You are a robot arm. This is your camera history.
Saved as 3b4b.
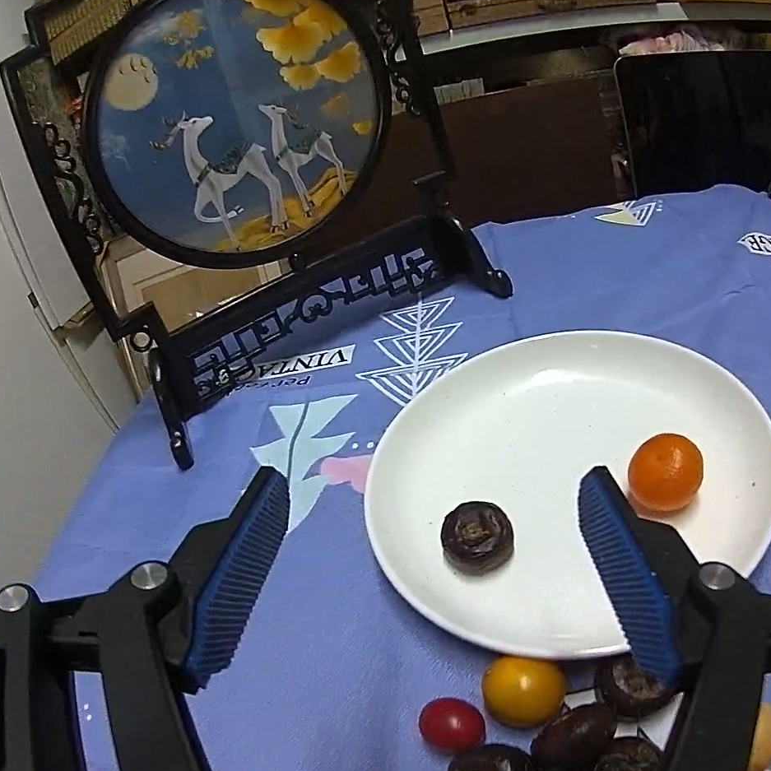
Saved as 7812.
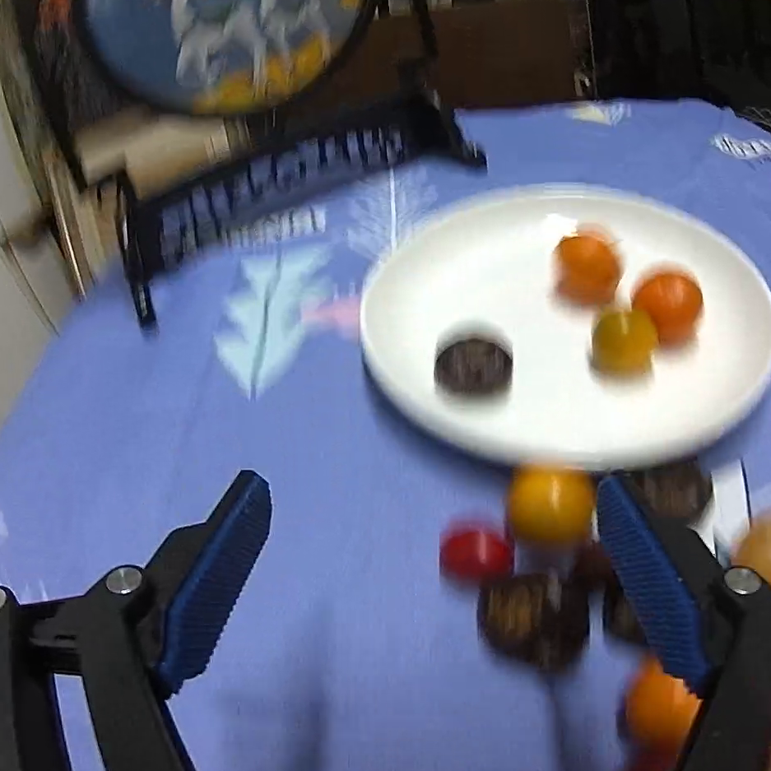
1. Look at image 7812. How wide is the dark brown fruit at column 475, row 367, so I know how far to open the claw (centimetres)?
4.0cm
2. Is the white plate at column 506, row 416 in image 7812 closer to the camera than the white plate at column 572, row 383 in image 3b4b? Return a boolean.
True
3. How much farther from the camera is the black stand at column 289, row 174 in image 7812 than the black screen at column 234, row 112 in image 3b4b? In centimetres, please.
7.5cm
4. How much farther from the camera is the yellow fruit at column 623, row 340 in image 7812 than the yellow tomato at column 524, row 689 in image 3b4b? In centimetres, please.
7.1cm
